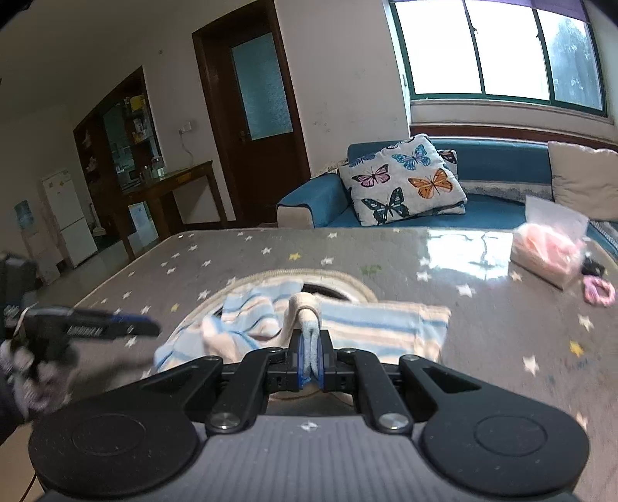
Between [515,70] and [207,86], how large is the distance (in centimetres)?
278.5

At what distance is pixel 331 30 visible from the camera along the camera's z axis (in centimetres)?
151.8

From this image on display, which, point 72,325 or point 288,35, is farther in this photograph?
point 288,35

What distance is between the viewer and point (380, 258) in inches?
19.76

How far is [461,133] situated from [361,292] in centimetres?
201.0

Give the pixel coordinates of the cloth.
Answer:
[309, 332]

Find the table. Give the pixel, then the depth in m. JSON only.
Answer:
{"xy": [492, 334], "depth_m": 0.286}

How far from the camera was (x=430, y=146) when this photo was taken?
147.4cm

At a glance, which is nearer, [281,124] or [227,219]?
[281,124]

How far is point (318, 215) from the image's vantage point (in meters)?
1.448

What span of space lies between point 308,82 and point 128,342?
2069 millimetres

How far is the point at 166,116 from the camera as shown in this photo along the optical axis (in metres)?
2.430

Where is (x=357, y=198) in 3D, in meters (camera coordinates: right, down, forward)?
(0.269, -0.383, 1.536)

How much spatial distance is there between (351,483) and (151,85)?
344.8cm

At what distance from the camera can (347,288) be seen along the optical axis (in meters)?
0.444

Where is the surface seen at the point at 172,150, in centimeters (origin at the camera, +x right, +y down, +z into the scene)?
(-143.7, -124.7, 261.4)

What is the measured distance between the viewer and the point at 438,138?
1.633 m

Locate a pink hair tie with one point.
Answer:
[599, 292]

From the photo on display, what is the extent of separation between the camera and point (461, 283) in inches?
15.21

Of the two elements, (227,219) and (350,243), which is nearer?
(350,243)
